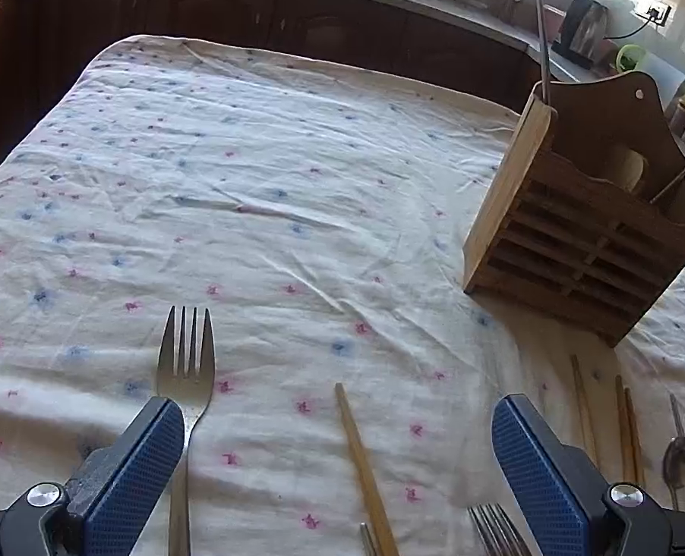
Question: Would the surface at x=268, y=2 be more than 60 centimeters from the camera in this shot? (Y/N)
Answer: Y

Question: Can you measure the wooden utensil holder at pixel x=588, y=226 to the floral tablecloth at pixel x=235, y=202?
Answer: ~24 centimeters

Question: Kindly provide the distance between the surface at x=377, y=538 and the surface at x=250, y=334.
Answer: ~12 centimeters

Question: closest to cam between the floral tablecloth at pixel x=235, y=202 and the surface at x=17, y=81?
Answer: The floral tablecloth at pixel x=235, y=202

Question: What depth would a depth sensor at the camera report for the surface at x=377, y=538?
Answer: ~18 centimeters

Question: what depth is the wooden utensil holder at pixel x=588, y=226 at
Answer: ~27 centimeters

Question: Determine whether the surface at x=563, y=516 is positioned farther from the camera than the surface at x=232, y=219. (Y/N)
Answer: N

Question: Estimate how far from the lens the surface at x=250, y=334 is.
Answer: ~24 centimeters

